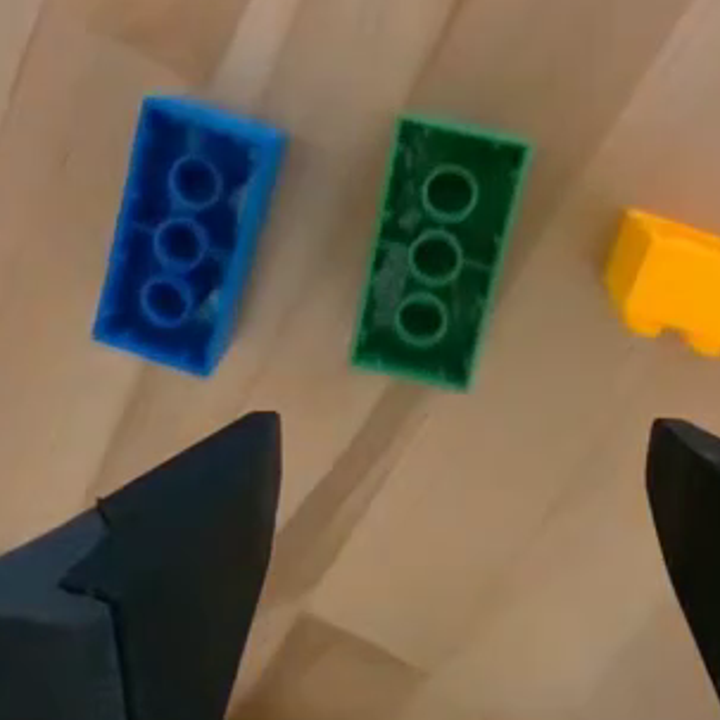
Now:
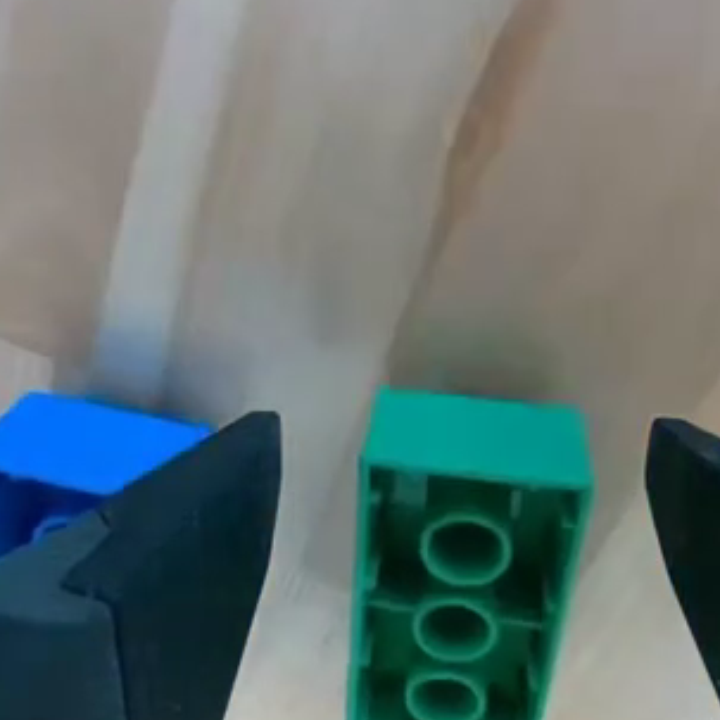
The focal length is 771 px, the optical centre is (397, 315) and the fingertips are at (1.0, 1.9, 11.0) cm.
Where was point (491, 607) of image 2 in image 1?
[460, 243]
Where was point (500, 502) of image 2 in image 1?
[475, 157]
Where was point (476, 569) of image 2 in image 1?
[453, 211]
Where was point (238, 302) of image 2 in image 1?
[320, 49]
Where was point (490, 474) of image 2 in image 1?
[472, 131]
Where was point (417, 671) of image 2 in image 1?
[406, 295]
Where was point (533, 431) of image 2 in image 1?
[499, 126]
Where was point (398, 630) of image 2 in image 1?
[396, 269]
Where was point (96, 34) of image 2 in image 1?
out of view
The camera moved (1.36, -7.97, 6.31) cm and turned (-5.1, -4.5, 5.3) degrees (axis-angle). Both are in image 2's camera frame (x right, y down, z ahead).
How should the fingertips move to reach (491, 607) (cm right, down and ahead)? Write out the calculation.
In image 1: (460, 243)
Lens distortion: small
Corrected for the turn = (460, 243) rotated by (5.1, 4.5, -5.3) degrees = (512, 164)
Shift in y = 164 - 607 = -443 px
Pixels from centre = 164 - 315 = -151 px
Depth = (focal length × move down - pixels from centre × move ahead) / shift = (771 × (-7.97) - (-151) × 6.31) / (-443) = (-6144.87 - (-952.81)) / (-443) = -5192.06 / (-443) = 11.7 cm
Right of the camera = (x - centre x) × depth / focal length = (491 - 397) × 11.7 / 771 = 1.4 cm
Down from the camera = (y - centre y) × depth / focal length = (607 - 315) × 11.7 / 771 = 4.4 cm
From the fingertips = (right, down, depth) - fingertips = (1.4, 4.4, 11.7) - (1.0, 1.9, 11.0) = (0.4, 2.5, 0.7) cm
If I closed now, would that point be between the fingertips? no
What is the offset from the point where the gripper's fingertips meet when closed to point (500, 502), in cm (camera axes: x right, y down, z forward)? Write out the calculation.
In image 1: (475, 157)
Lens distortion: small
Corrected for the turn = (475, 157) rotated by (5.1, 4.5, -5.3) degrees = (521, 72)
Shift in y = 72 - 502 = -430 px
Pixels from centre = 72 - 315 = -243 px
Depth = (focal length × move down - pixels from centre × move ahead) / shift = (771 × (-7.97) - (-243) × 6.31) / (-430) = (-6144.87 - (-1533.33)) / (-430) = -4611.54 / (-430) = 10.7 cm
Right of the camera = (x - centre x) × depth / focal length = (500 - 397) × 10.7 / 771 = 1.4 cm
Down from the camera = (y - centre y) × depth / focal length = (502 - 315) × 10.7 / 771 = 2.6 cm
From the fingertips = (right, down, depth) - fingertips = (1.4, 2.6, 10.7) - (1.0, 1.9, 11.0) = (0.4, 0.7, -0.3) cm
If I closed now, would that point be between the fingertips? yes
